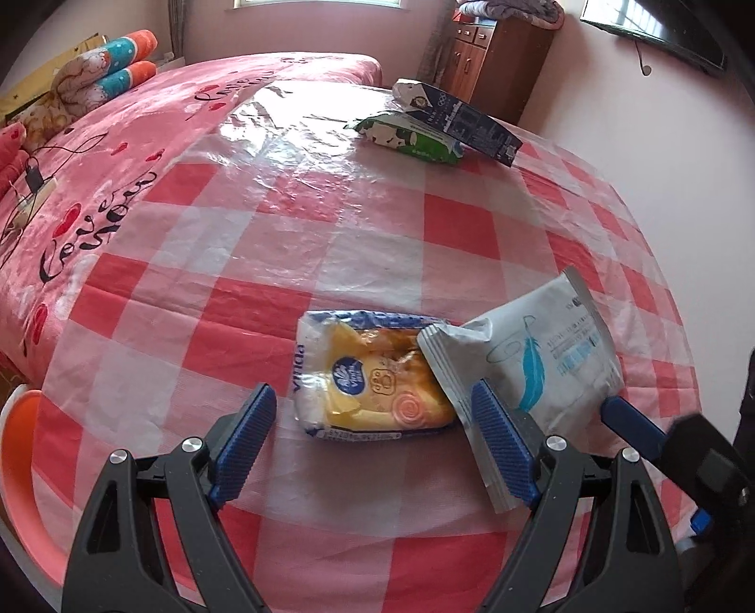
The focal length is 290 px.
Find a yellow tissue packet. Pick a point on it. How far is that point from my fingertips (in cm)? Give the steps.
Where the fingertips would meet: pixel (372, 383), depth ≈ 13.1 cm
Yellow tissue packet: pixel (363, 382), depth ≈ 11.8 cm
Forward = object depth - fingertip depth = 11.8 - 13.1 = -1.3 cm
Right of the fingertips ≈ -0.4 cm
Down from the fingertips ≈ -0.4 cm
Distance = sqrt(forward^2 + right^2 + down^2) = sqrt((-1.3)^2 + (-0.4)^2 + (-0.4)^2) = 1.4 cm
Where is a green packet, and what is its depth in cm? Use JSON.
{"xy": [397, 130], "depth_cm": 22.4}
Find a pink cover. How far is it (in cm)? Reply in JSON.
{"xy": [281, 216], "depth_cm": 17.7}
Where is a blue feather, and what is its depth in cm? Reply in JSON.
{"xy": [533, 367], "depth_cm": 11.9}
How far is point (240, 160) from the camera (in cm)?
20.6
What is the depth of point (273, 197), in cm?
18.6
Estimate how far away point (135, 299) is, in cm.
12.9
